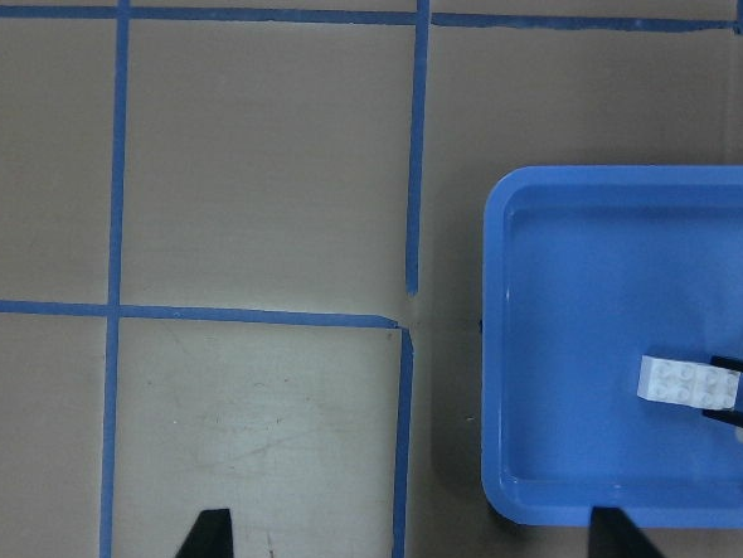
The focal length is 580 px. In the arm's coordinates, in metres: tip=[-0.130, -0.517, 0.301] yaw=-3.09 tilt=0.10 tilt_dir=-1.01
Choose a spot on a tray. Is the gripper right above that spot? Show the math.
Tray: at (554, 314)
Where the gripper would land: (402, 367)
Offset right in the picture ≈ 0.120 m
Offset up in the picture ≈ 0.042 m
Picture right, in the arm's axes = (cos(yaw), sin(yaw)) = (cos(-3.09), sin(-3.09)) = (-0.999, -0.052)
Picture up, in the arm's axes = (-sin(yaw), cos(yaw)) = (0.052, -0.999)
Move = offset right × picture right + offset up × picture up = 0.120 × (-0.999, -0.052) + 0.042 × (0.052, -0.999) = (-0.118, -0.048) m
Target = tip + move = (-0.130, -0.517) + (-0.118, -0.048) = (-0.248, -0.565) m
Length of the move = √((-0.118)² + (-0.048)²) = 0.127 m
Lined up (within 0.02 m)? 0.127 ≥ 0.02, so no
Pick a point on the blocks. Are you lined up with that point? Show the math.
Blocks: at (686, 383)
Where the gripper would land: (402, 367)
Offset right in the picture ≈ 0.212 m
Offset up in the picture ≈ -0.010 m
Picture right, in the arm's axes = (cos(yaw), sin(yaw)) = (cos(-3.09), sin(-3.09)) = (-0.999, -0.052)
Picture up, in the arm's axes = (-sin(yaw), cos(yaw)) = (0.052, -0.999)
Move = offset right × picture right + offset up × picture up = 0.212 × (-0.999, -0.052) + (-0.010) × (0.052, -0.999) = (-0.212, -0.001) m
Target = tip + move = (-0.130, -0.517) + (-0.212, -0.001) = (-0.342, -0.518) m
Length of the move = √((-0.212)² + (-0.001)²) = 0.212 m
Lined up (within 0.02 m)? 0.212 ≥ 0.02, so no
